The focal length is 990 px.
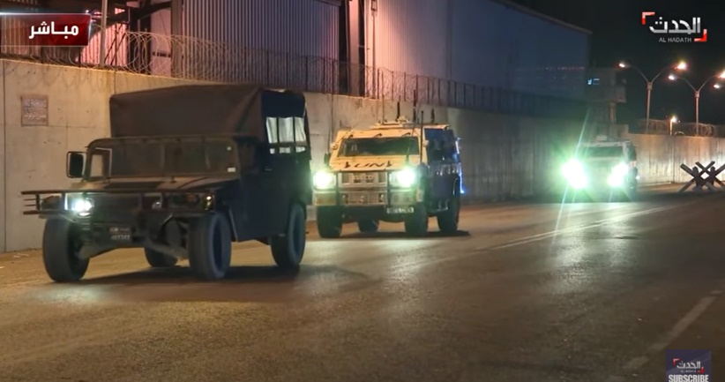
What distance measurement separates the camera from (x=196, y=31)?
28.3m

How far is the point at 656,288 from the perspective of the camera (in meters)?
12.6

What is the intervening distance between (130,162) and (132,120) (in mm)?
1132

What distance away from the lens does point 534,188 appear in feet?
151

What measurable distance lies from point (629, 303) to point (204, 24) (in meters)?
19.9

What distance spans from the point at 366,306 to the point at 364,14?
26.5 m

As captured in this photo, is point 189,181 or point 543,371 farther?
point 189,181

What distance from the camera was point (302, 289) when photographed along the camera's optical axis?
40.9 ft

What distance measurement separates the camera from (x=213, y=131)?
14.6 metres

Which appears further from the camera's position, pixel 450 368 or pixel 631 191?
pixel 631 191

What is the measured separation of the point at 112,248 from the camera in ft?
42.6

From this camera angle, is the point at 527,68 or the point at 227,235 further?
the point at 527,68

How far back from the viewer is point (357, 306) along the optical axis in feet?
36.2

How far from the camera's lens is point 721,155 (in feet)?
243

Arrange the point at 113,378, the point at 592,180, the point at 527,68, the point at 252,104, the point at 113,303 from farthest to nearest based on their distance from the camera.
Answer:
the point at 527,68 > the point at 592,180 > the point at 252,104 > the point at 113,303 > the point at 113,378

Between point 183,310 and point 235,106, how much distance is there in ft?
14.9

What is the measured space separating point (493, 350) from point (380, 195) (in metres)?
11.8

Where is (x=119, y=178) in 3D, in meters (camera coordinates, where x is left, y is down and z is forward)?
(3.41, -0.17, 13.83)

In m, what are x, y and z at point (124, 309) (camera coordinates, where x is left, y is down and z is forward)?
(2.63, 1.31, 10.90)

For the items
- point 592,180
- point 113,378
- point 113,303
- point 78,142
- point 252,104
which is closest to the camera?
point 113,378

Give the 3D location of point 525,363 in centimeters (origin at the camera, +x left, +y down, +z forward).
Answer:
(-136, 144, 823)

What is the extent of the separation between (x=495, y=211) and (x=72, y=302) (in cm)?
2188

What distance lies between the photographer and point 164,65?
2523cm
